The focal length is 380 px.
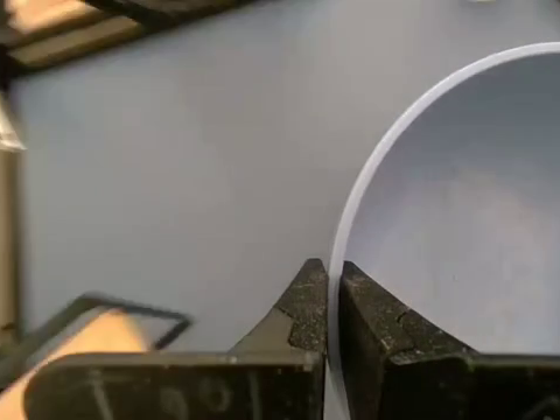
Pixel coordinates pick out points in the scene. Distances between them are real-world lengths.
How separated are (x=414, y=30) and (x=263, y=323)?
0.516 metres

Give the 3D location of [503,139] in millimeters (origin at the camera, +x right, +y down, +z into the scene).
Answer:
(80, -25, 133)

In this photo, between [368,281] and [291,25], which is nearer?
[368,281]

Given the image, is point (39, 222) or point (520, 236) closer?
point (520, 236)

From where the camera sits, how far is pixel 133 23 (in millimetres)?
557

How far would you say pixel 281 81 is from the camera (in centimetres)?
48.3

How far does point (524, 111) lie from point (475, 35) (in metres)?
0.423

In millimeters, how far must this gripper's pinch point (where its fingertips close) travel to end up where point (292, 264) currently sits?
290

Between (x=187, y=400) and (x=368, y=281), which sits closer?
(x=187, y=400)

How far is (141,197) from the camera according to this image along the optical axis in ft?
1.486

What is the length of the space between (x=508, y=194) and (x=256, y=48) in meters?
0.441

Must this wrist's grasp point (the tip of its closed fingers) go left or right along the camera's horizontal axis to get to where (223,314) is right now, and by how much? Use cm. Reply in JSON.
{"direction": "left", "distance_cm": 7.1}

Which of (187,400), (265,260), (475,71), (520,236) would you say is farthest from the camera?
(265,260)

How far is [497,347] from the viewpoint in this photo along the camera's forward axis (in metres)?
0.145

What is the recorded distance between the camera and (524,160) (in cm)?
13.7

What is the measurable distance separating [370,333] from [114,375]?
4.4cm

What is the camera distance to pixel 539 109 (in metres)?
0.125

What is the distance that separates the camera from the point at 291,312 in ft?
0.239

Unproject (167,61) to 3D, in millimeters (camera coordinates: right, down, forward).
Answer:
(-155, -205, 526)

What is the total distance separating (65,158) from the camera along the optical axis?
494 millimetres

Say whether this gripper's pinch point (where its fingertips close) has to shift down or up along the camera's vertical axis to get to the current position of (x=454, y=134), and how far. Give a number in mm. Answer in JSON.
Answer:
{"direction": "up", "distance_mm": 45}

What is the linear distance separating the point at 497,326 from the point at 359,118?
339mm

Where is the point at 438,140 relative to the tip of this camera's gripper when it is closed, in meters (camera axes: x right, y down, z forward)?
(0.041, -0.043, 0.020)

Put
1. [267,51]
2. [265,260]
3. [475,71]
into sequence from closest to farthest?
[475,71], [265,260], [267,51]

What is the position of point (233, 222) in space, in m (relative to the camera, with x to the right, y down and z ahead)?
(-0.051, 0.014, 0.423)

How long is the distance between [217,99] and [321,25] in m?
0.175

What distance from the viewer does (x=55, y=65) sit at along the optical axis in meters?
0.557
